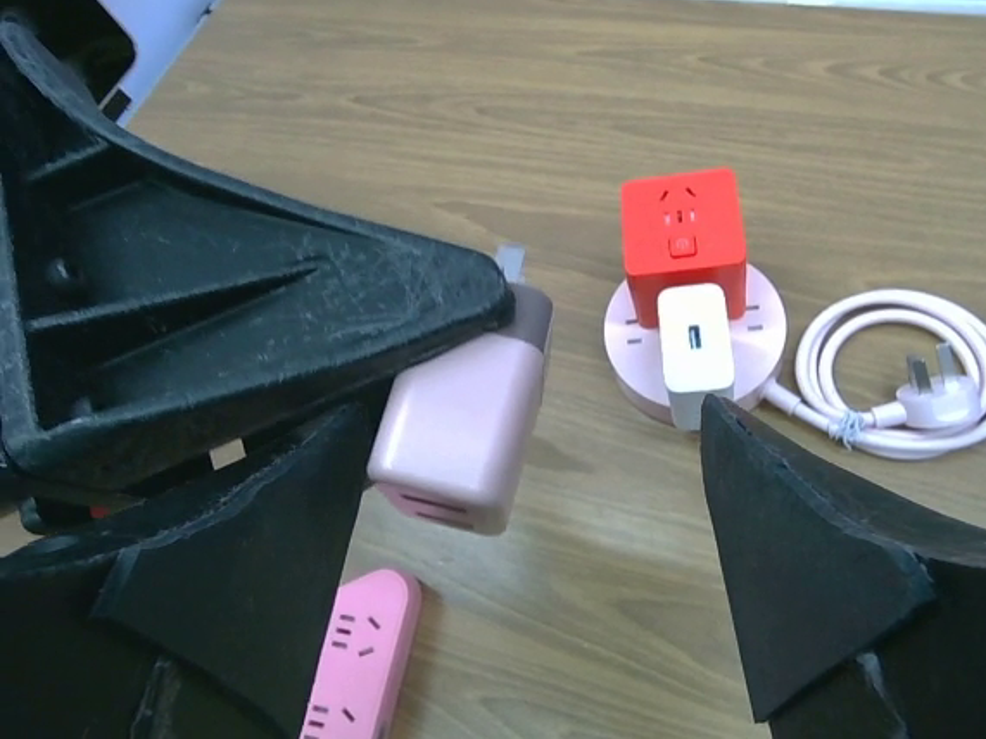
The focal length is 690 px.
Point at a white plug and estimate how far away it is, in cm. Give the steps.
Pixel: (696, 342)
Opposite edges: (662, 360), (733, 354)
Span in the image = √((733 − 662)² + (360 − 354)²) = 71 px
Actual span ≈ 3.2 cm
Distance = focal length × actual span / span in the image = 690 × 3.2 / 71 = 31.1 cm
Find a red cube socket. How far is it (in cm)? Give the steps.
Pixel: (681, 220)
Opposite edges: (624, 254), (745, 243)
Span in the image = √((745 − 624)² + (254 − 243)²) = 121 px
Actual span ≈ 5.8 cm
Distance = focal length × actual span / span in the image = 690 × 5.8 / 121 = 33.1 cm
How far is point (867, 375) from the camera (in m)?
0.374
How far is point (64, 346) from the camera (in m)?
0.116
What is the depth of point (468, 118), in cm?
53.6
